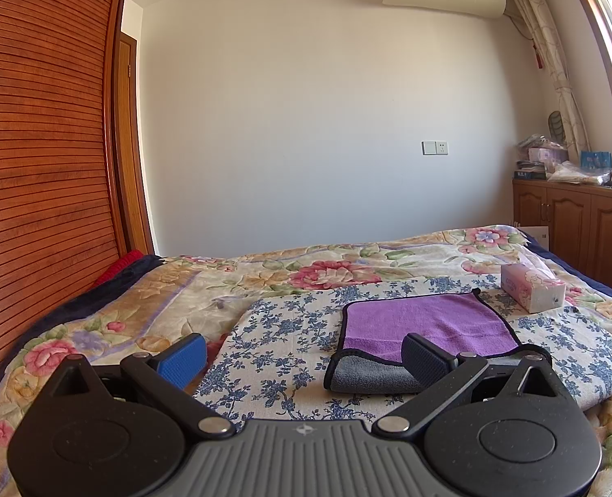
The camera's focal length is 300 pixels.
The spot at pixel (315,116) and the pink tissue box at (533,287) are 1.603 m apart.
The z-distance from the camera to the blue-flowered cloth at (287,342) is 0.491 m.
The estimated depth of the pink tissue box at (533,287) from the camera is 0.436 m.
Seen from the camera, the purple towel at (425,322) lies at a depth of 0.488 m.
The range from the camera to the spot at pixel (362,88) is 1.669 m.
